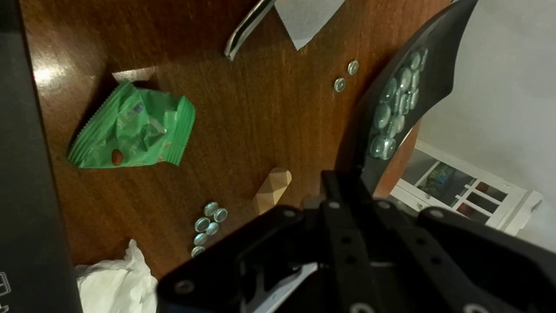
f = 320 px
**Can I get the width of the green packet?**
85 mm

